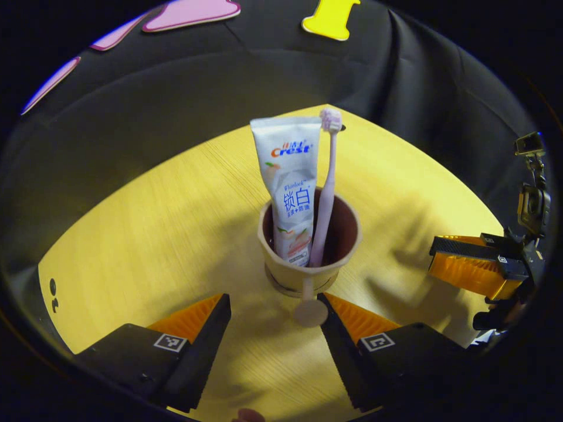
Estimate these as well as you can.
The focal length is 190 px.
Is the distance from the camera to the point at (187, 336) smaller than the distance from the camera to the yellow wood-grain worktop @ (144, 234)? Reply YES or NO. YES
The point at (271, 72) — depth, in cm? I'd estimate 27.9 centimeters.
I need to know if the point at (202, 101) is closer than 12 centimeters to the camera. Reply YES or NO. NO
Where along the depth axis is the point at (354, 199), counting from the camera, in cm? 25.1 centimeters.
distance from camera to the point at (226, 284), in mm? Close to 181 millimeters.
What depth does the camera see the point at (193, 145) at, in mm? That's 327 millimeters.
